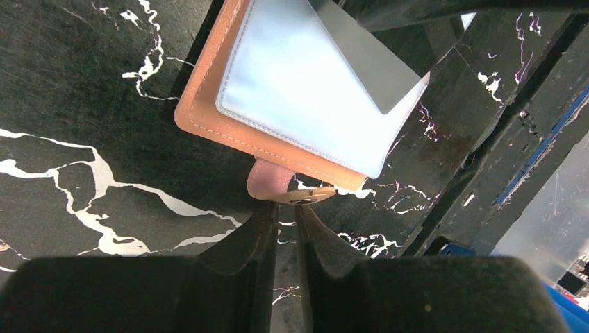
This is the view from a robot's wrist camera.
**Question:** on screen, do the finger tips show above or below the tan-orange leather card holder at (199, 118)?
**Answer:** Below.

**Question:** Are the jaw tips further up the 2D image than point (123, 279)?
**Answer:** Yes.

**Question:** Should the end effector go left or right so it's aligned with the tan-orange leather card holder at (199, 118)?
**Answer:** Left.

